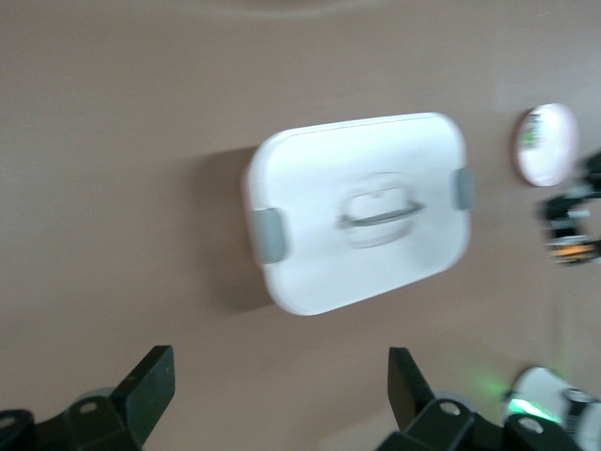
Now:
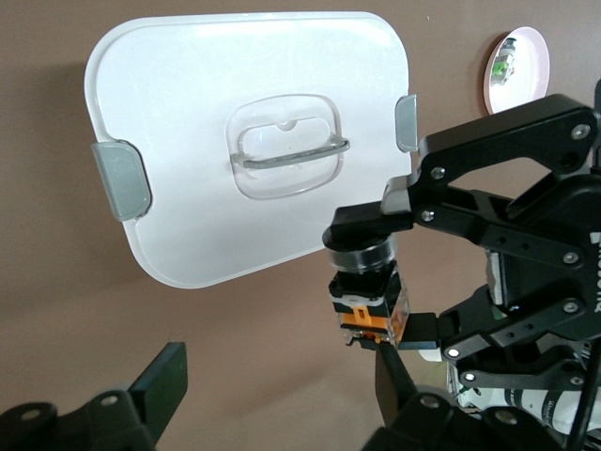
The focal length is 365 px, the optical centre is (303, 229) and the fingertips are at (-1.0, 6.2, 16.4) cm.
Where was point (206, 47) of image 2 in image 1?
[330, 144]
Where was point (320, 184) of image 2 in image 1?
[400, 236]
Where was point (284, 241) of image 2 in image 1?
[374, 280]
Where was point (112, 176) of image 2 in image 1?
[268, 232]
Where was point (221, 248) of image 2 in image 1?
[331, 283]
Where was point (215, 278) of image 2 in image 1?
[326, 307]
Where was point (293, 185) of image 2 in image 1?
[381, 237]
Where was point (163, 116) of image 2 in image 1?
[302, 190]
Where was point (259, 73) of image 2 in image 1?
[360, 159]
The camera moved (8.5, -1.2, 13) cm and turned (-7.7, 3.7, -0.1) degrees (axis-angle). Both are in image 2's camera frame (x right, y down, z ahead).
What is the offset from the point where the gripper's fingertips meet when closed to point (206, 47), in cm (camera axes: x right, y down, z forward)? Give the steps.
In image 1: (330, 144)
Lens distortion: small
Without the rotation = (330, 144) rotated by (7.7, -3.7, 0.1) degrees = (307, 91)
Shift in x = 307 - 206 = 101 px
Pixels from centre = 307 - 303 = 4 px
Depth = (focal length * move right - pixels from centre * move ahead) / shift = (365 * 8.5 - 4 * 13) / 101 = (3102.5 - 52) / 101 = 3050.5 / 101 = 30.2 cm
Right of the camera ~ -8.1 cm
Down from the camera ~ -15.2 cm
Offset = (right, down, depth) - fingertips = (-8.1, -15.2, 30.2) - (-1.0, 6.2, 16.4) = (-7.1, -21.4, 13.8) cm
Is that point where the fingertips would close? no
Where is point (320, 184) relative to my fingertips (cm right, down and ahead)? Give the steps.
In image 1: (400, 236)
Lens distortion: small
Without the rotation = (400, 236) rotated by (7.7, -3.7, 0.1) degrees = (376, 187)
Shift in x = 376 - 320 = 56 px
Pixels from centre = 376 - 303 = 73 px
Depth = (focal length * move right - pixels from centre * move ahead) / shift = (365 * 8.5 - 73 * 13) / 56 = (3102.5 - 949) / 56 = 2153.5 / 56 = 38.5 cm
Right of the camera = (x - centre x) * depth / focal length = (320 - 303) * 38.5 / 365 = 1.8 cm
Down from the camera = (y - centre y) * depth / focal length = (184 - 229) * 38.5 / 365 = -4.7 cm
Offset = (right, down, depth) - fingertips = (1.8, -4.7, 38.5) - (-1.0, 6.2, 16.4) = (2.8, -10.9, 22.1) cm
Is that point where the fingertips would close? no
